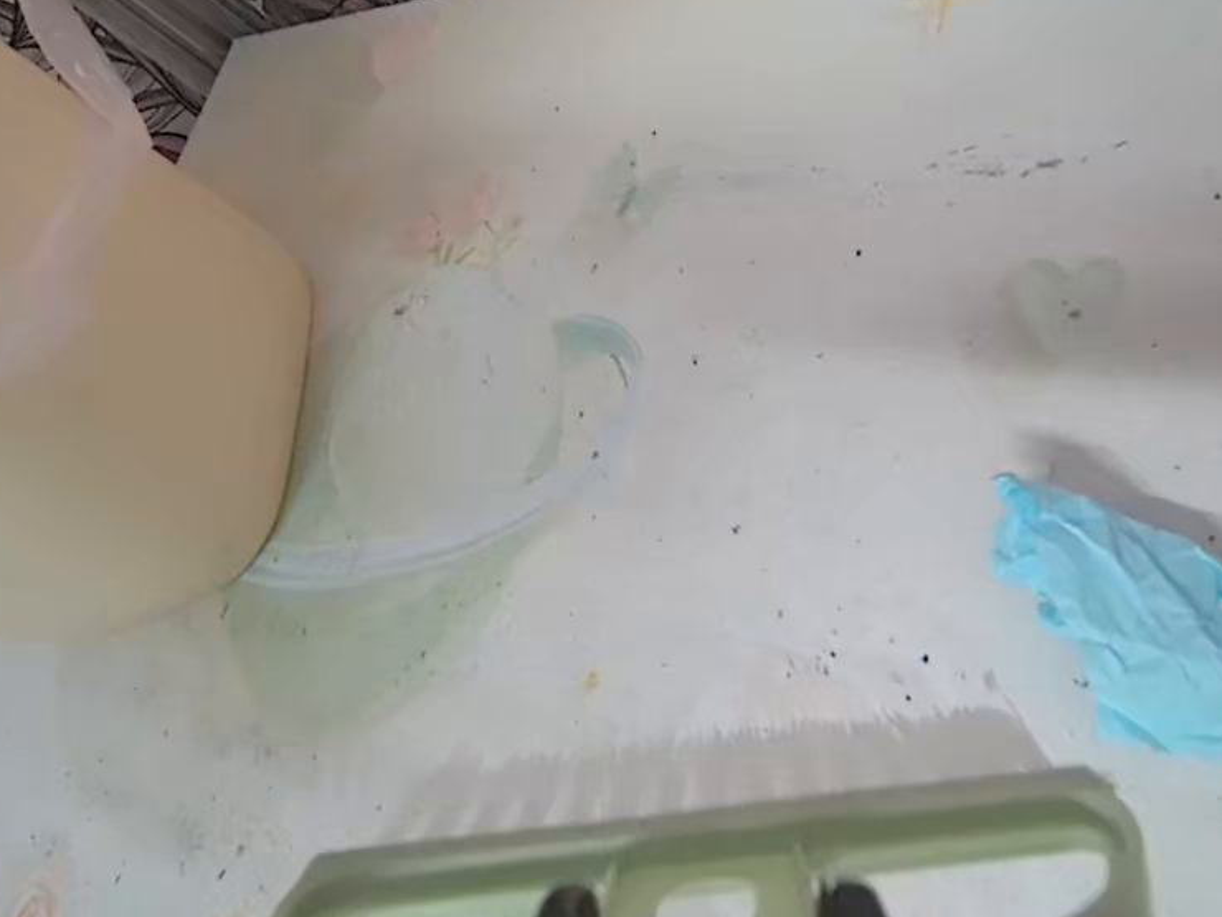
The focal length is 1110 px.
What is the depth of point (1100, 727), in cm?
28.5
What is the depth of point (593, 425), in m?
0.425
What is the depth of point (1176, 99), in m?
0.350
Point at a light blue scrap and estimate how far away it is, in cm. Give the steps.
Pixel: (1209, 674)
Endpoints: (1111, 738), (1191, 542)
Apparent size = √((1191 − 1111)² + (738 − 542)²) = 212 px
Real size ≈ 5.1 cm
Distance = focal length × real size / apparent size = 1110 × 5.1 / 212 = 26.7 cm
